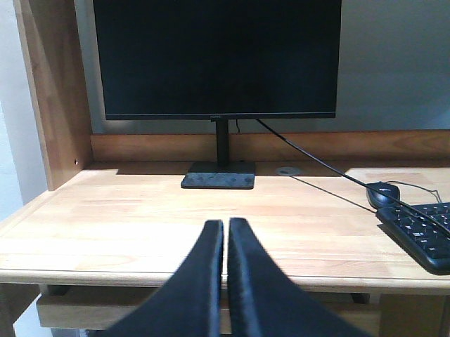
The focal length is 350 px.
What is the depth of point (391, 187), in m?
0.704
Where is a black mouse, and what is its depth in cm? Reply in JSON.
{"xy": [382, 193], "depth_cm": 67.2}
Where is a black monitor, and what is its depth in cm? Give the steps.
Location: (218, 55)
Edges: (103, 94), (336, 94)
Size in the image = 336 − 103 = 233 px
True size ≈ 53.3 cm
Depth = focal length × true size / size in the image = 350 × 53.3 / 233 = 80.1 cm
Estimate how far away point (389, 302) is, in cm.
53.2
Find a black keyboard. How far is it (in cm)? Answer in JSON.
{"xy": [422, 235], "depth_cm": 53.6}
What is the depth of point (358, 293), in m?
0.500
